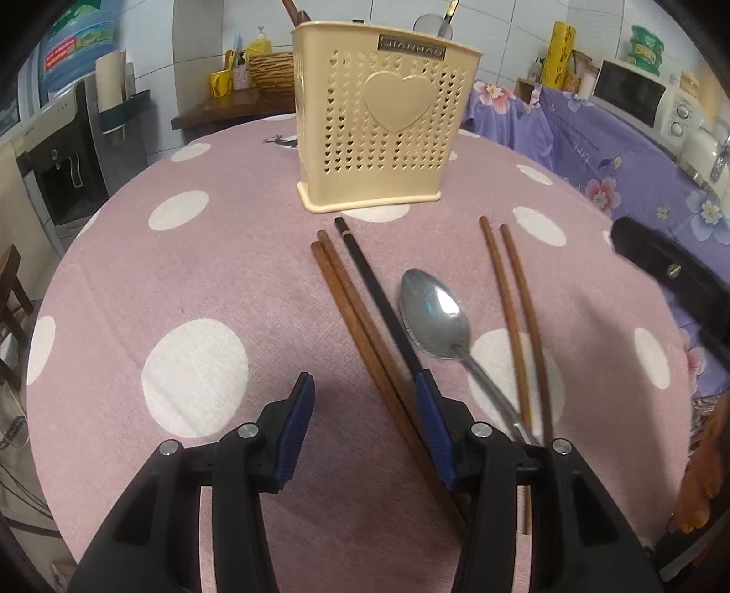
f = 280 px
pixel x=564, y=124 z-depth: 25.5 inches
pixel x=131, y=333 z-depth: 5.3 inches
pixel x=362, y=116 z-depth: 6.6 inches
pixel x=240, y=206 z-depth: 8.9 inches
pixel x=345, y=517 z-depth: 3.7 inches
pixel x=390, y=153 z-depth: 7.9 inches
